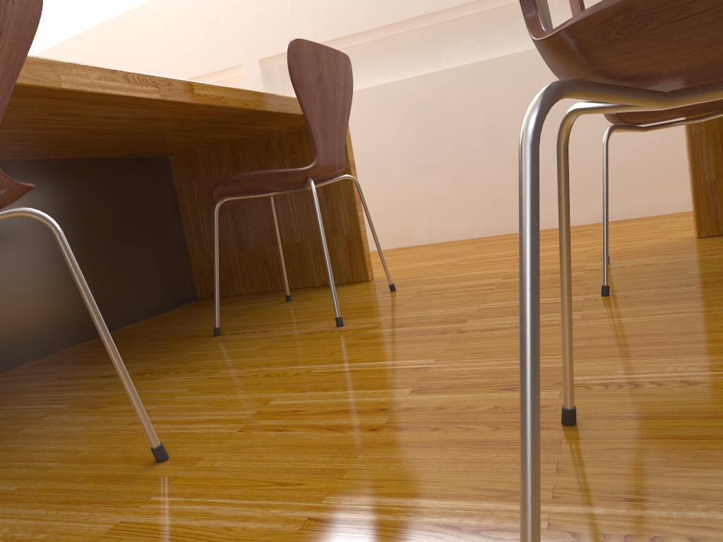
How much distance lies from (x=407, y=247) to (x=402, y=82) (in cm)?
78

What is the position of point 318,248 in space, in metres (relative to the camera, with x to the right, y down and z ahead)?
(-0.15, -0.08, 2.21)

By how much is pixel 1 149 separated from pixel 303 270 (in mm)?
1029

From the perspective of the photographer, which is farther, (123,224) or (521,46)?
(521,46)

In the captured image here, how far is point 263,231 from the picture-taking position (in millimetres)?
2284

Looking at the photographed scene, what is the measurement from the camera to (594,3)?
280 cm

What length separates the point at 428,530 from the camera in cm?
58

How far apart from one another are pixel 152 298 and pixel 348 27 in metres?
1.64

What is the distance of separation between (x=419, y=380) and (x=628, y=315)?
46cm

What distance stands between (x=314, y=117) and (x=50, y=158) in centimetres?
86

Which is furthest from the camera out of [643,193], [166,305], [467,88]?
[467,88]

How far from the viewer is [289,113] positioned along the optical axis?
1.75 meters

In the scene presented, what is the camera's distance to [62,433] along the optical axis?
1.05m

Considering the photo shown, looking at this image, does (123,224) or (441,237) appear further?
(441,237)

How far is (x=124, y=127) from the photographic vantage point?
4.95 ft

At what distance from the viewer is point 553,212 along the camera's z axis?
282cm

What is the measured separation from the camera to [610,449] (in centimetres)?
67

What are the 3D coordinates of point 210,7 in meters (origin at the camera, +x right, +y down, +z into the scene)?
(-0.79, -1.37, 3.25)

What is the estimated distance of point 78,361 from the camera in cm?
162

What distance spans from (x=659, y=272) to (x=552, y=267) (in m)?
0.36

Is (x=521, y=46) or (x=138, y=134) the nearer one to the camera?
(x=138, y=134)

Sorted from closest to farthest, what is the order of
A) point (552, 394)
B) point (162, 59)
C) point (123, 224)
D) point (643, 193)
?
point (552, 394)
point (123, 224)
point (643, 193)
point (162, 59)

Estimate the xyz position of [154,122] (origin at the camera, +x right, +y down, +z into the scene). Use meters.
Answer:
(-0.50, -0.36, 1.51)
